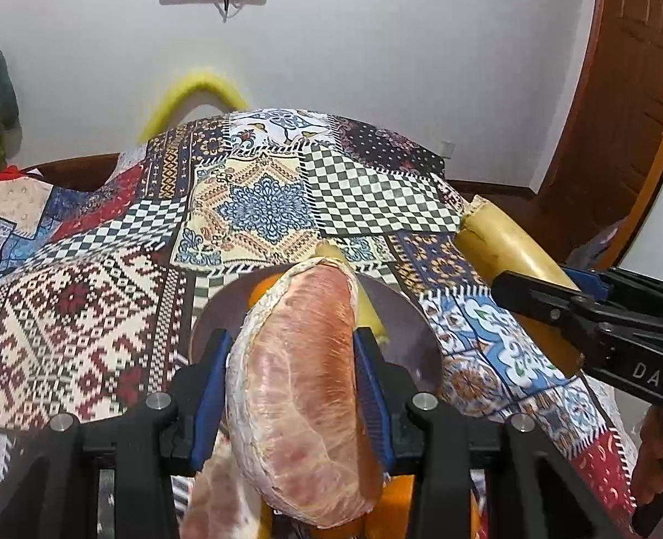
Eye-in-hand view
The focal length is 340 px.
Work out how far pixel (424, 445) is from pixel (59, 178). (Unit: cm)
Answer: 95.0
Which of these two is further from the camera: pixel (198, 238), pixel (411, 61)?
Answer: pixel (411, 61)
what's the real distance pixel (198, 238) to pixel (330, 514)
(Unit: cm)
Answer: 33.1
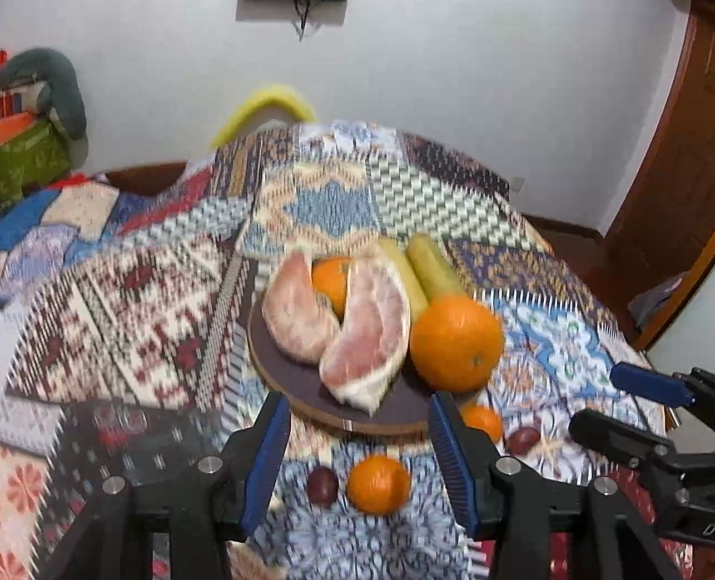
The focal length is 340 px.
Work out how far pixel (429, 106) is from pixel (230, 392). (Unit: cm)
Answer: 146.4
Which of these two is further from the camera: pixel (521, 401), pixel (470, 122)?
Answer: pixel (470, 122)
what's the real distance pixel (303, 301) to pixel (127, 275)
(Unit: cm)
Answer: 17.9
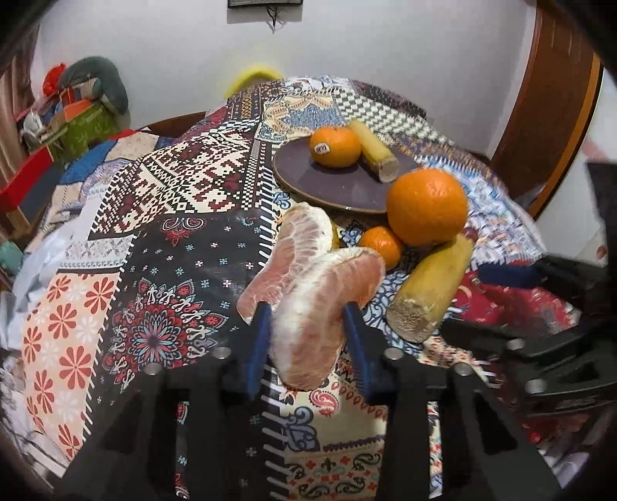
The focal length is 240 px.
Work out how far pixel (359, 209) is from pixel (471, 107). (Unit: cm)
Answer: 205.2
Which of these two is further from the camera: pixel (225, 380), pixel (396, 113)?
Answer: pixel (396, 113)
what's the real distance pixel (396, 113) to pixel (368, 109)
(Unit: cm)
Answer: 6.5
